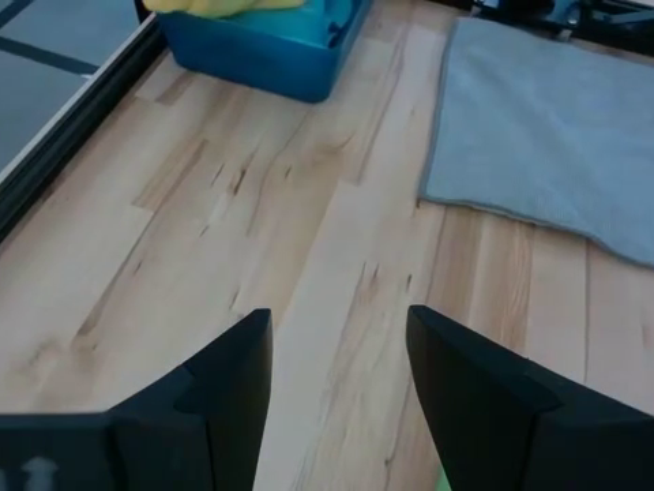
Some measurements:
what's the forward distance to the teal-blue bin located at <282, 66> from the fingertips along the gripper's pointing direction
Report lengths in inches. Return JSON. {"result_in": 13.8}
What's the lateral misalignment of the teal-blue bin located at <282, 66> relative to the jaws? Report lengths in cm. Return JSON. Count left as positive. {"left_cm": 2.5}
